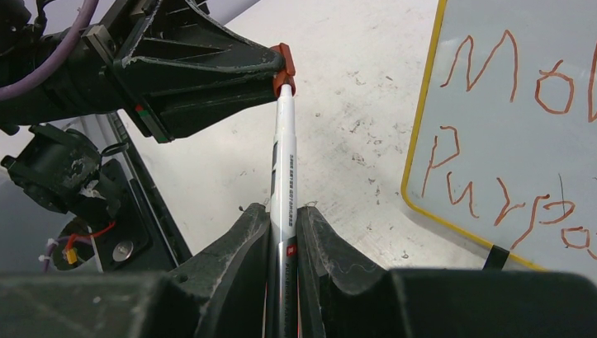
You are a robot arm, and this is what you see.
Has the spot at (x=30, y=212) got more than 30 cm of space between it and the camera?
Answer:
Yes
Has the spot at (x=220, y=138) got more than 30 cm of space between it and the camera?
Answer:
Yes
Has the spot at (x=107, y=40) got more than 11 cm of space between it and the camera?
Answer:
Yes
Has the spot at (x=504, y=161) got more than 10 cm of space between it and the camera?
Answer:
Yes
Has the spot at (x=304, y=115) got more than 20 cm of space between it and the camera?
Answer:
Yes
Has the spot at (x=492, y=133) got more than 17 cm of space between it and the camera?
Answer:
Yes
